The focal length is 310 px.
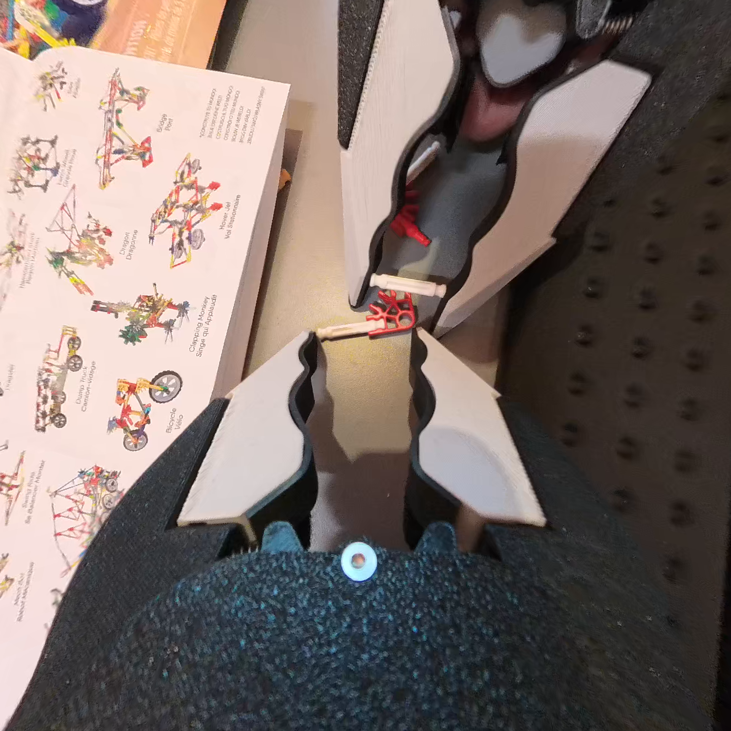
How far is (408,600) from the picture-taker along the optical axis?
1.83 inches

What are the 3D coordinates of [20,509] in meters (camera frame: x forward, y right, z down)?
(0.135, -0.152, 0.063)

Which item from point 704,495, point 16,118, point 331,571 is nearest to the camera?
point 331,571

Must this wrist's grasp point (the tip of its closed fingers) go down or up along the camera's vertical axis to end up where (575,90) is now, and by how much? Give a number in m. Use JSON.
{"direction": "up", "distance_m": 0.057}

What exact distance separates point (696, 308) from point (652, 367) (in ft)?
0.110

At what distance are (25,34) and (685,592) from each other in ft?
1.375

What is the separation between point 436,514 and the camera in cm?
7.0

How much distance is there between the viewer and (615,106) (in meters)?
0.081

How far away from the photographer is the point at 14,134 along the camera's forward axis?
5.95 inches

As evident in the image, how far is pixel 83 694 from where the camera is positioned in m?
0.039

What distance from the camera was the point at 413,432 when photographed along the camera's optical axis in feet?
0.490

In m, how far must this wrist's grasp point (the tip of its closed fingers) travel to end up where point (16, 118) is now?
0.203

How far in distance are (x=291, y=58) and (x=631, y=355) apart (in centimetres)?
23.1

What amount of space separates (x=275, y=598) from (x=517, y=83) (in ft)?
0.544

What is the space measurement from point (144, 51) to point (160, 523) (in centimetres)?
22.1

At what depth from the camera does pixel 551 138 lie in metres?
0.088

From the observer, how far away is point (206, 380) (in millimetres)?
128

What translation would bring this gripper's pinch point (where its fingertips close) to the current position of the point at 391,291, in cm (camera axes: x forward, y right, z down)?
(0.2, 1.3, -2.2)

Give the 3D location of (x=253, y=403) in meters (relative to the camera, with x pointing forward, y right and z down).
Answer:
(0.091, -0.033, 0.011)

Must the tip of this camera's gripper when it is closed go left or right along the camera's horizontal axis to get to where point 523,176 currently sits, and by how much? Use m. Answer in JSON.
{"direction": "right", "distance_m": 0.049}

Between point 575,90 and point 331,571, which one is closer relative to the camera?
point 331,571

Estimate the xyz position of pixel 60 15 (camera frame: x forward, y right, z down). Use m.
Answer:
(0.170, -0.169, -0.194)

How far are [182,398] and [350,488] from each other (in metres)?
0.085

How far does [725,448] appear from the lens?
0.414 ft

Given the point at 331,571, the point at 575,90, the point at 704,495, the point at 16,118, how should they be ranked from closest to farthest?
1. the point at 331,571
2. the point at 575,90
3. the point at 704,495
4. the point at 16,118

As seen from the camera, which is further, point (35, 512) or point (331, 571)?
point (35, 512)
